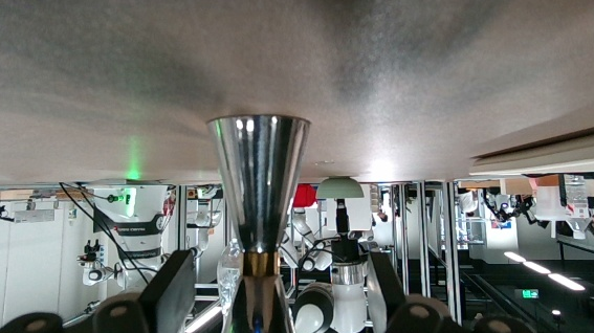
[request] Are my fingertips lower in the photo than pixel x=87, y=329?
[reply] No.
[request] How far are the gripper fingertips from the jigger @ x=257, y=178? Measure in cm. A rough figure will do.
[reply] 5 centimetres.
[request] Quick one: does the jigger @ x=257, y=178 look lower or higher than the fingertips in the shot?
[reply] Higher.
